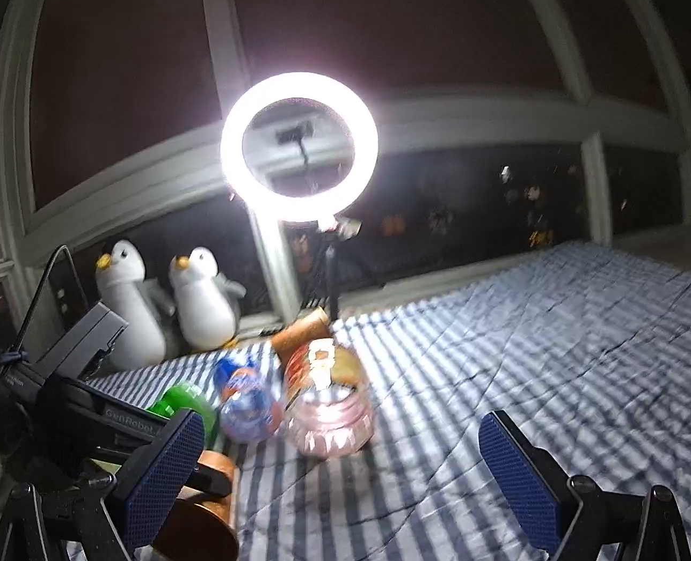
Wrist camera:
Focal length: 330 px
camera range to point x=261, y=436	31.3 centimetres
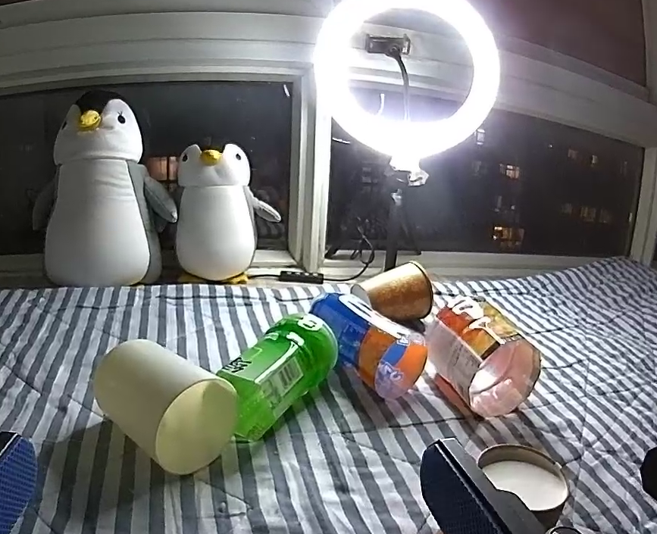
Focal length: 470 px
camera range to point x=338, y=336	43.6 centimetres
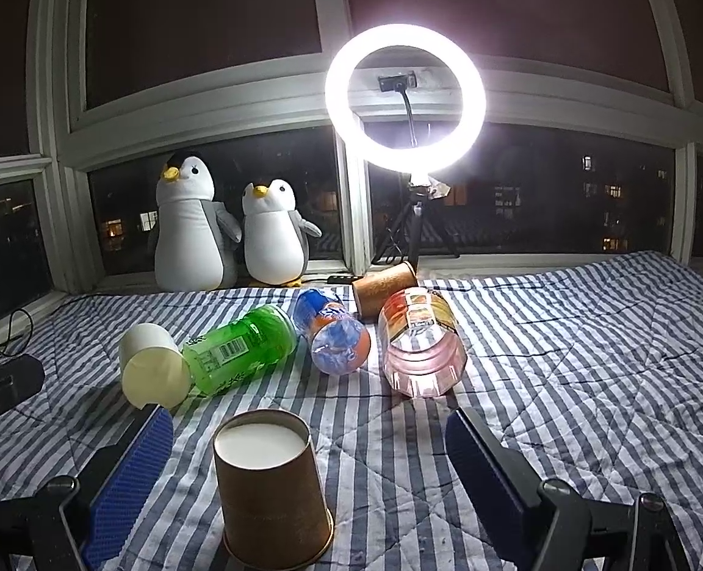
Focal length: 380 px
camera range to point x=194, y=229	66.4 centimetres
